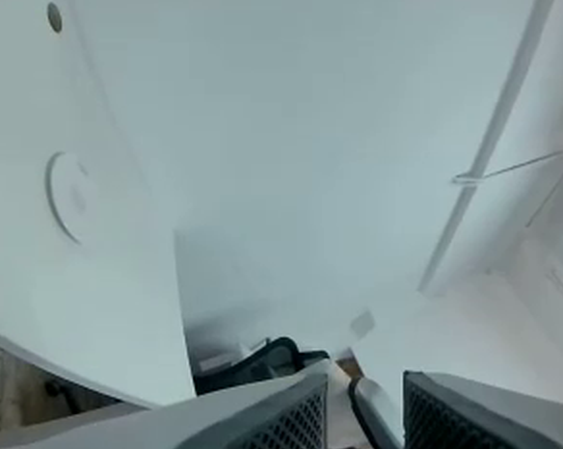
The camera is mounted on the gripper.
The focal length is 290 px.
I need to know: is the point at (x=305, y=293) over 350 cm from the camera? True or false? false
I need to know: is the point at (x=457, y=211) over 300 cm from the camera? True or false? false
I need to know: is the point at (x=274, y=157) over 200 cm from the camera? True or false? false
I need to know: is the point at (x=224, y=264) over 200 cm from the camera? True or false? false
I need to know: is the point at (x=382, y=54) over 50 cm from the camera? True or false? true
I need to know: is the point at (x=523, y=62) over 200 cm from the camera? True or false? false
